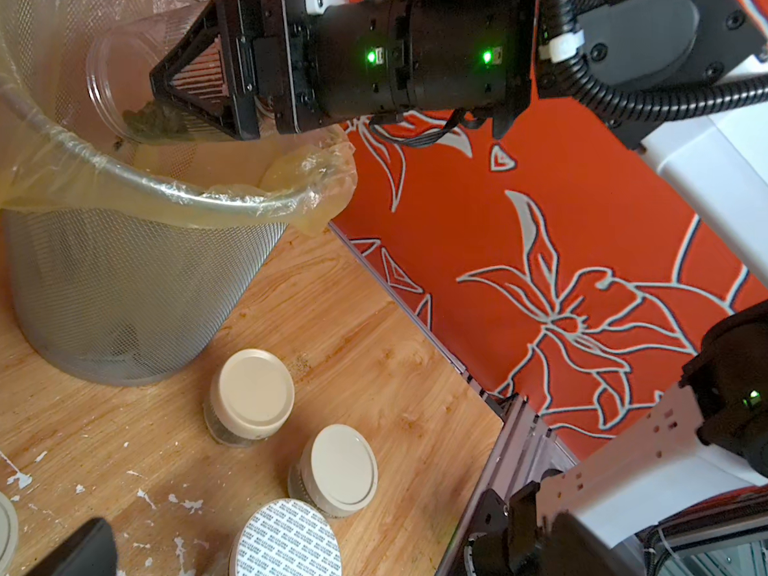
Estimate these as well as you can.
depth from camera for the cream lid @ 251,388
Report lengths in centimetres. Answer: 43.3
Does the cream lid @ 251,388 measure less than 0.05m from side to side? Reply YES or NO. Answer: NO
